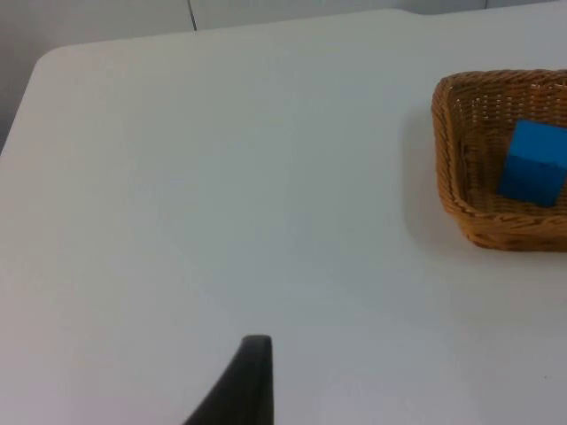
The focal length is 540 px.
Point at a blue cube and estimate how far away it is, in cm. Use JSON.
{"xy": [534, 163], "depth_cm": 45.7}
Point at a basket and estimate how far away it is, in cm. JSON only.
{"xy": [461, 204], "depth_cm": 42.9}
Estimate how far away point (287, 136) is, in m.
0.59
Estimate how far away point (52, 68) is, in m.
0.71
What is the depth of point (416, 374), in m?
0.41
